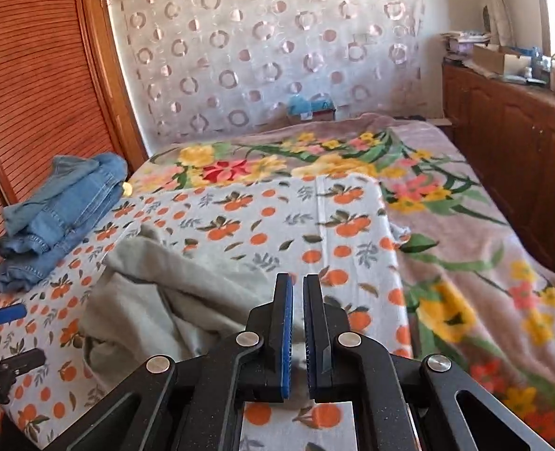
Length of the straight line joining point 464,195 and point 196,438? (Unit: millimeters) 926
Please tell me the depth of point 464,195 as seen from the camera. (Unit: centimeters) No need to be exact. 75
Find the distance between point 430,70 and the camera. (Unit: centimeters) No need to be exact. 167
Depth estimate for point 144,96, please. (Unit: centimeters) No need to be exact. 205
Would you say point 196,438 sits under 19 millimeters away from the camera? no
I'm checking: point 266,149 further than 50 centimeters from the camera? yes
